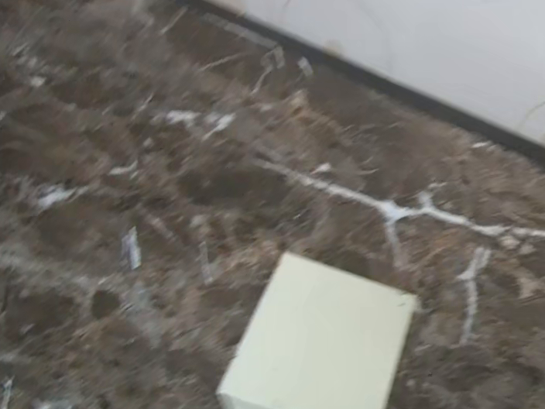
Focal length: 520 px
What distance separates the surface at x=288, y=268 from the surface at x=471, y=224?

About 13.8 centimeters

What distance separates the surface at x=183, y=210 from the surface at x=67, y=218?

About 6.4 centimeters

What distance separates the surface at x=162, y=183 from the surface at x=544, y=321?

About 26.2 centimeters

Give the depth of the surface at x=471, y=224 relative to the camera.

About 34.4 centimeters

How far does the camera sit from the surface at x=544, y=321?

About 30.2 centimeters

The surface at x=288, y=268 vs the surface at x=183, y=210: is the first one farther from the camera? (Y/N)

N

